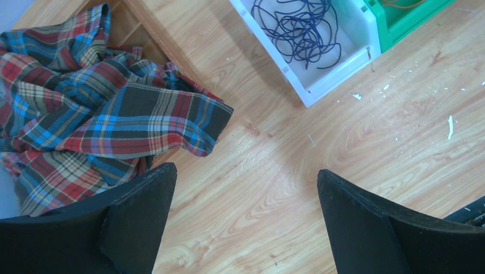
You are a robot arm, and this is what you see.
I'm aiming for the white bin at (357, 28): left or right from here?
right
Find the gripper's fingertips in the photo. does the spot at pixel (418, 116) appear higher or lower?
higher
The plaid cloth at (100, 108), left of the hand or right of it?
left
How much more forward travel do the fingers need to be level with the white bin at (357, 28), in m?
0.234 m
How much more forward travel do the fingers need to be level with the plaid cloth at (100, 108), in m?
0.133 m
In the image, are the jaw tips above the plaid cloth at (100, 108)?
no
